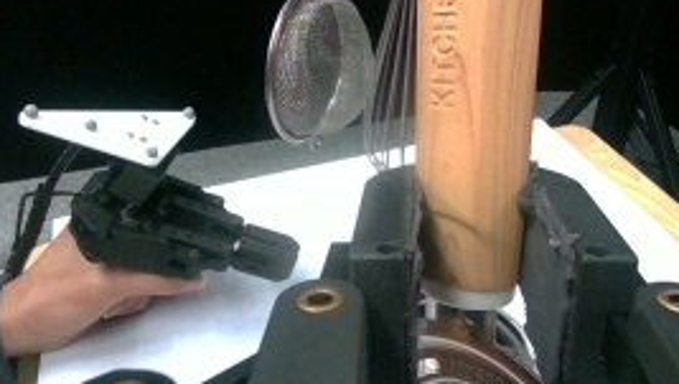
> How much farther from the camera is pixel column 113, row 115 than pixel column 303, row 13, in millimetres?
roughly 112 millimeters
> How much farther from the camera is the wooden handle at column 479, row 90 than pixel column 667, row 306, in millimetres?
roughly 24 millimeters
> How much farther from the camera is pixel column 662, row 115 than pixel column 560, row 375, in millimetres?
roughly 1266 millimeters
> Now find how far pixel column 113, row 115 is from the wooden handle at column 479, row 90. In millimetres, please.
roughly 291 millimeters
